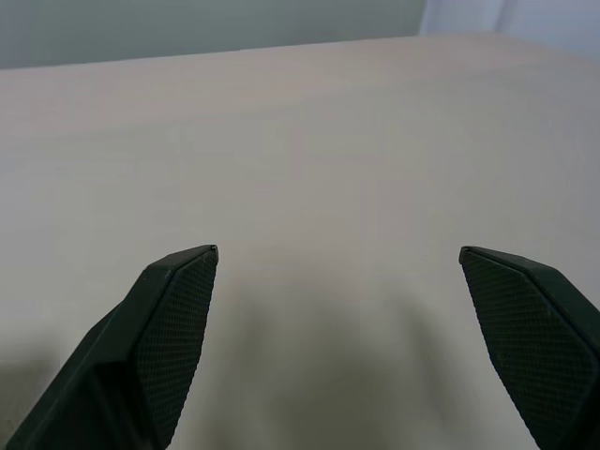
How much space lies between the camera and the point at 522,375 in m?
0.075

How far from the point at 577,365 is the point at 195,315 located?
0.243 feet

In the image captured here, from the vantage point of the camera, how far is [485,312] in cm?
9.1

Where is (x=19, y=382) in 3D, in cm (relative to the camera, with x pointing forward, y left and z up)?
(13.1, 10.1, -5.6)

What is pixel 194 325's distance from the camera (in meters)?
0.083

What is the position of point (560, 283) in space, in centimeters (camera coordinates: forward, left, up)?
(7.2, -5.1, -1.1)

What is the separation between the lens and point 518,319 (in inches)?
3.00

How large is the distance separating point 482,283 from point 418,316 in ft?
0.191

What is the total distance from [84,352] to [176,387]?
2.0cm

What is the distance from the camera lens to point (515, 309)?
77 millimetres

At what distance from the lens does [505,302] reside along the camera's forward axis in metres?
0.081

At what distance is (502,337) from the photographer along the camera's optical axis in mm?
82

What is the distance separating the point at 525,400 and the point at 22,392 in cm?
15.5

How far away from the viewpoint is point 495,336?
0.085m

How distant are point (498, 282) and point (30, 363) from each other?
0.160 meters

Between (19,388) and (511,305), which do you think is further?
(19,388)

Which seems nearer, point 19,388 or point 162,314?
point 162,314

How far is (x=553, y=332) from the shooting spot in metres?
0.066

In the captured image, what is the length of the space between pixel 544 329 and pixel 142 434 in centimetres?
7.6

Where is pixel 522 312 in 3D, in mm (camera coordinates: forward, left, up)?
(75, -46, -18)
